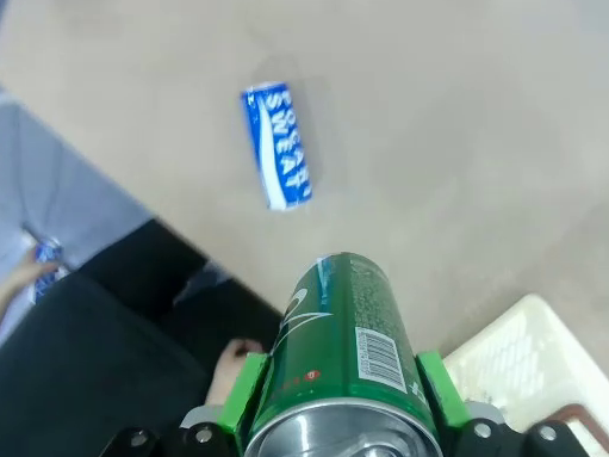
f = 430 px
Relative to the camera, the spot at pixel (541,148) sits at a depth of 41.2 cm.
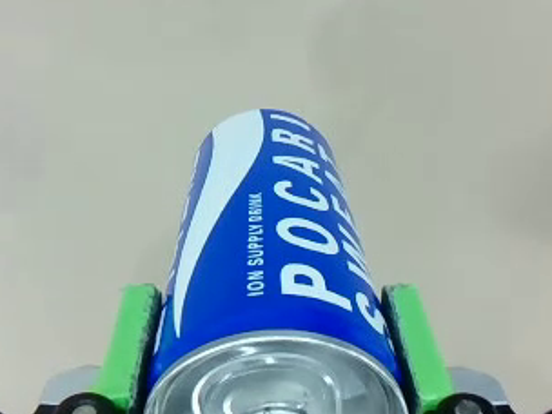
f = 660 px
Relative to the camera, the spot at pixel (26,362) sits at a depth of 40.1 cm.
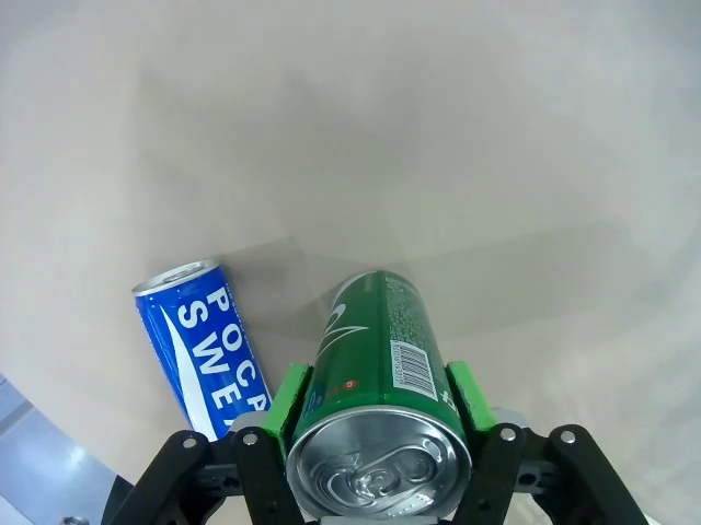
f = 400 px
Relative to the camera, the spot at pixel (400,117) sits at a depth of 19.2 cm.
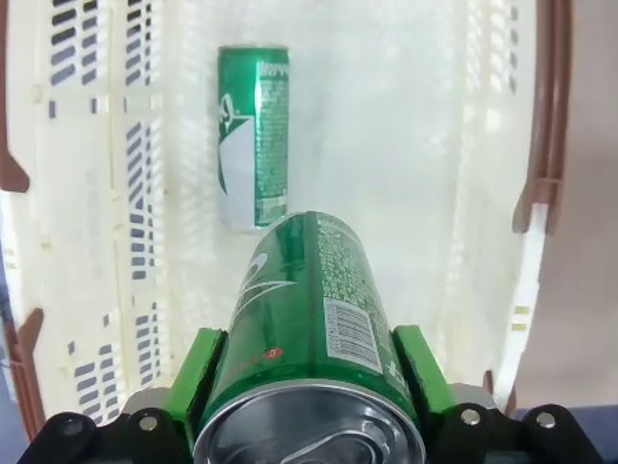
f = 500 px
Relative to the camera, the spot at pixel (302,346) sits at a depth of 10.9 cm.
